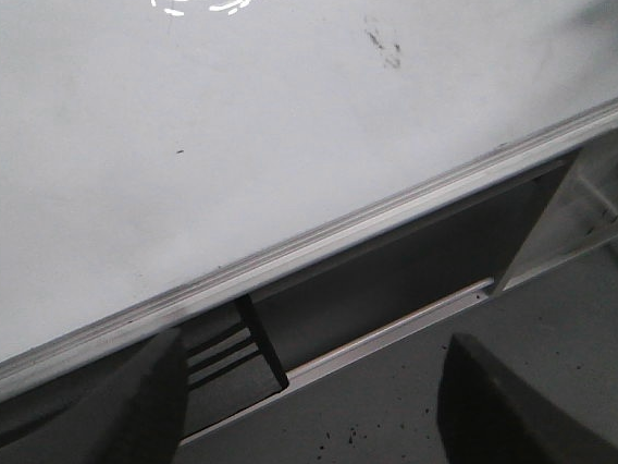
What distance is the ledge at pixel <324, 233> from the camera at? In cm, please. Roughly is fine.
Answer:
30
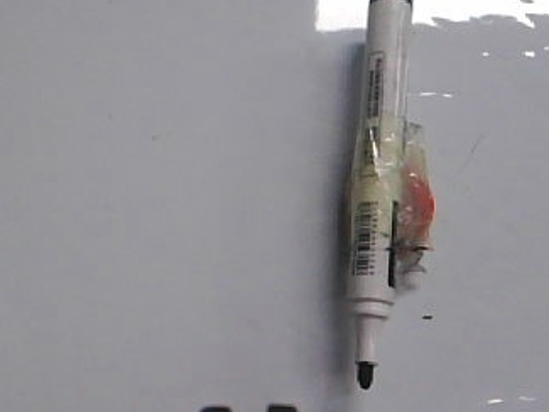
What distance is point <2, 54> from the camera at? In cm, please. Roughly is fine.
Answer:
30
